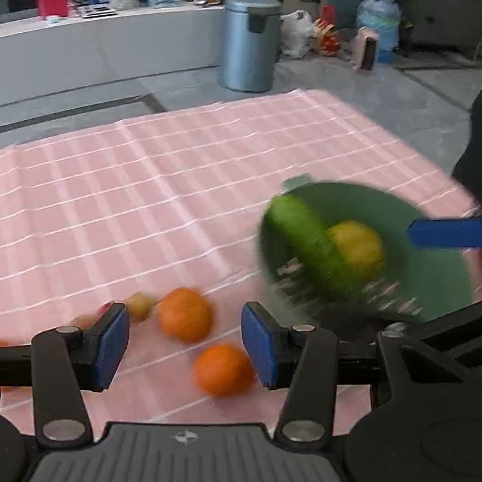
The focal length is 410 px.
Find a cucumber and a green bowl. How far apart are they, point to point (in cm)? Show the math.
Cucumber: at (299, 225), depth ≈ 31.0 cm
Green bowl: at (436, 277), depth ≈ 32.0 cm
Offset in the image plane ≈ 14.9 cm
Depth offset = 32.0 - 31.0 = 1.0 cm
Straight-line distance = √(offset in the image plane² + depth offset²) = √(14.9² + 1.0²) = 14.9 cm
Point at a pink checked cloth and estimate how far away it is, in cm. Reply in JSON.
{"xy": [8, 242], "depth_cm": 40.3}
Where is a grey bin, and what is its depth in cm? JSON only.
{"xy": [251, 35], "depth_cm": 148.4}
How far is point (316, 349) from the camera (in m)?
0.089
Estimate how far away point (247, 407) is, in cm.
28.0
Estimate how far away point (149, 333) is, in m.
0.329
